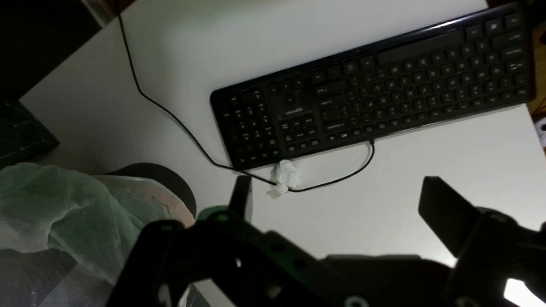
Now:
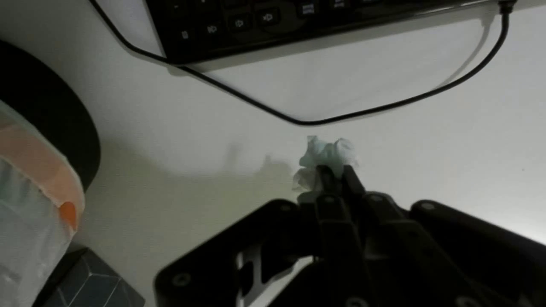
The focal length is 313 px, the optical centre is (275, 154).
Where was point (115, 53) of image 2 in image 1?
[208, 166]
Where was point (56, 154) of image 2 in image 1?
[189, 213]
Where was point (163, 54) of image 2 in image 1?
[231, 166]
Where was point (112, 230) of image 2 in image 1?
hidden
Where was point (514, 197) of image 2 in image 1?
[410, 224]
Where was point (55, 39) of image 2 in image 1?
[182, 162]
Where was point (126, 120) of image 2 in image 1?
[210, 195]
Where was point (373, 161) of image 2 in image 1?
[333, 209]
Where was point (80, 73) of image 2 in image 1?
[191, 175]
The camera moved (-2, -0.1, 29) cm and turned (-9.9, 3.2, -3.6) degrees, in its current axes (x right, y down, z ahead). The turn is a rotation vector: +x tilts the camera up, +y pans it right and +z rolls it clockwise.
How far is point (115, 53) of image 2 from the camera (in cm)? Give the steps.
Match in image 1: (208, 166)
Lens distortion: small
Without the rotation = (208, 166) rotated by (9.9, -3.2, 3.6) degrees = (190, 107)
Parallax in x = 190 - 115 = 75 px
Pixels from centre = 190 - 275 = -85 px
Depth = (focal length * move right - pixels from centre * move ahead) / parallax = (313 * (-2) - (-85) * 29) / 75 = (-626 - (-2465)) / 75 = 1839 / 75 = 24.5 cm
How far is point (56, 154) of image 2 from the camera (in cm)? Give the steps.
Match in image 1: (189, 213)
Lens distortion: small
Without the rotation = (189, 213) rotated by (9.9, -3.2, 3.6) degrees = (170, 153)
Parallax in x = 170 - 56 = 114 px
Pixels from centre = 170 - 275 = -105 px
Depth = (focal length * move right - pixels from centre * move ahead) / parallax = (313 * (-2) - (-105) * 29) / 114 = (-626 - (-3045)) / 114 = 2419 / 114 = 21.2 cm
